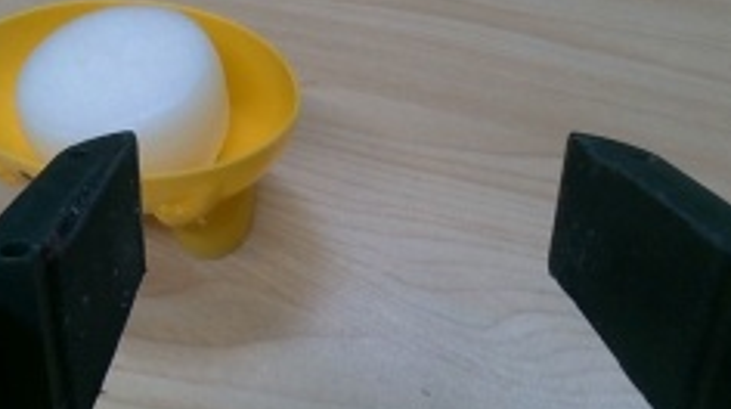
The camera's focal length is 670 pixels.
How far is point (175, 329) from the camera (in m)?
0.219
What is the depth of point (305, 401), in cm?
20.0
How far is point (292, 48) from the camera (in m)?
0.299
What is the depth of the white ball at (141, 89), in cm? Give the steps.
Actual span ≈ 6.4 cm
Edges: (17, 89), (224, 89)
Span in pixels = 224 - 17 = 207 px
Depth = focal length · actual span / span in pixels = 670 · 6.4 / 207 = 20.7 cm
